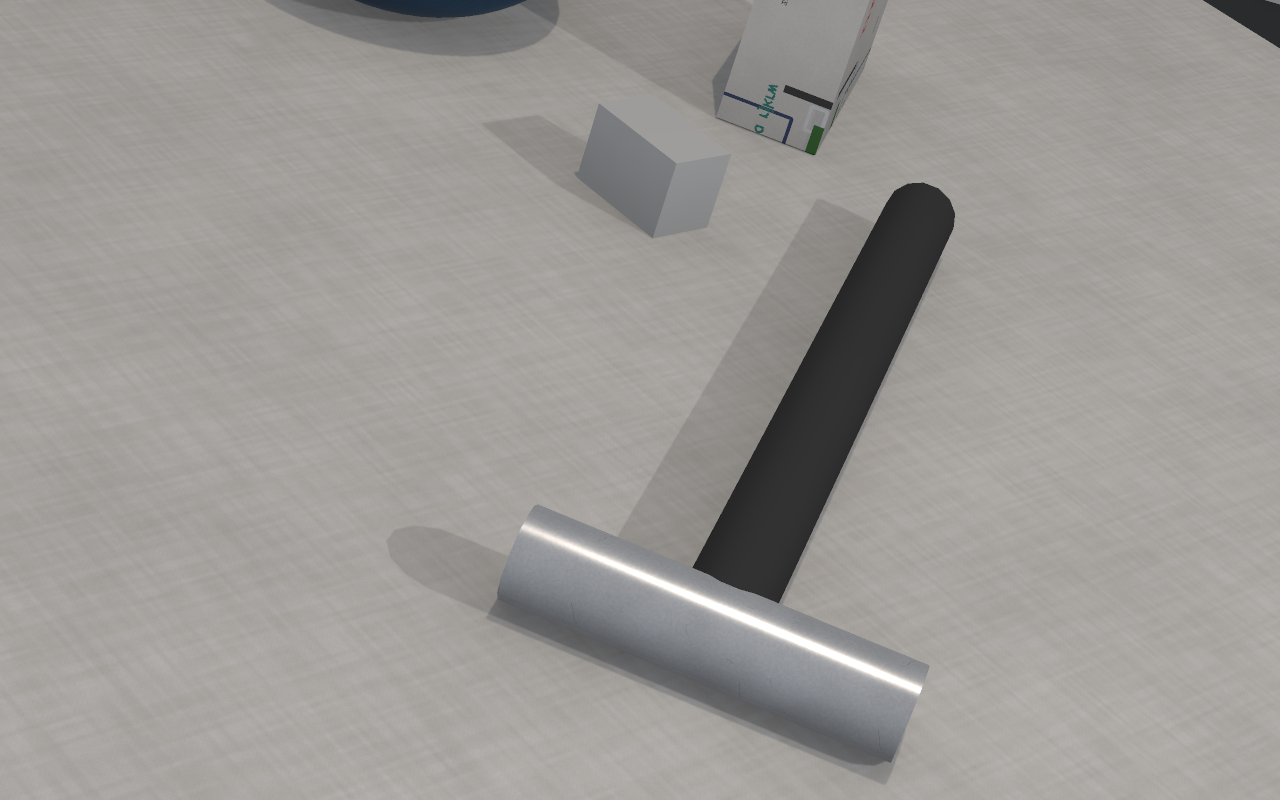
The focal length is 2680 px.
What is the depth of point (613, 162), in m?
0.901
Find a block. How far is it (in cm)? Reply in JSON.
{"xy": [653, 165], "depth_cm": 88.8}
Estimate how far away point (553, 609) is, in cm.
69.0
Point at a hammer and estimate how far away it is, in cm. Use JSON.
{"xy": [764, 528], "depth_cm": 72.0}
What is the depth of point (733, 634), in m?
0.681
